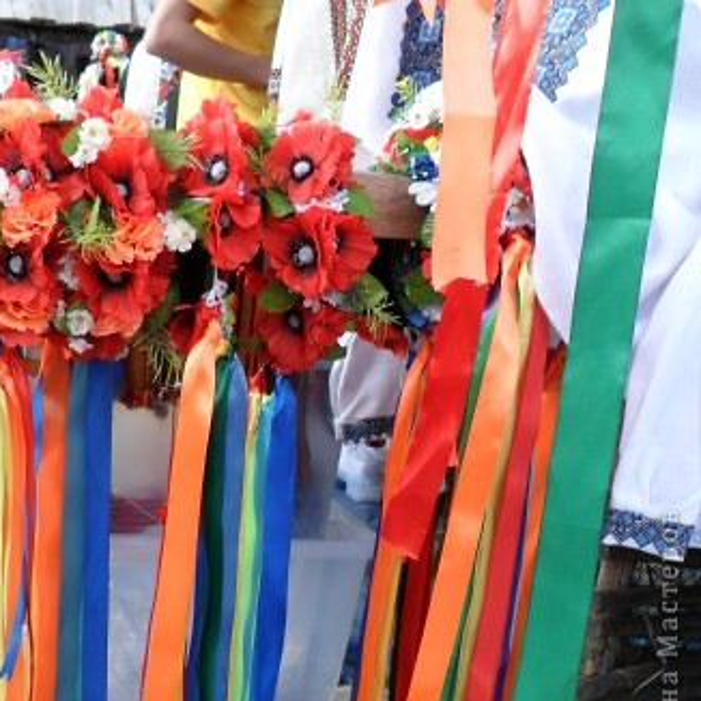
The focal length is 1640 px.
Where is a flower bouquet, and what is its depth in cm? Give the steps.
Position in the image: (67, 220)
Opposite edges: (61, 76), (69, 355)
Apparent size = sqrt((69 - 61)^2 + (355 - 76)^2) = 279 px
True size: about 19.6 cm
Distance from the camera = focal length * true size / apparent size = 1640 * 19.6 / 279 = 115.2 cm
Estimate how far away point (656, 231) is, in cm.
114.8
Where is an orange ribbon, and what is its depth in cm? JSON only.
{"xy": [461, 545], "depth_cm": 117.9}
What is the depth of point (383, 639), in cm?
128.8
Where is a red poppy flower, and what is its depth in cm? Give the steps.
Position in the image: (319, 250)
Opposite edges: (263, 246), (375, 252)
Apparent size = sqrt((375 - 263)^2 + (252 - 246)^2) = 112 px
True size: about 8.1 cm
Distance from the camera = focal length * true size / apparent size = 1640 * 8.1 / 112 = 118.6 cm
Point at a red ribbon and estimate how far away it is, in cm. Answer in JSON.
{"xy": [502, 564], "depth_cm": 121.1}
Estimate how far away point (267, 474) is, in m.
1.21
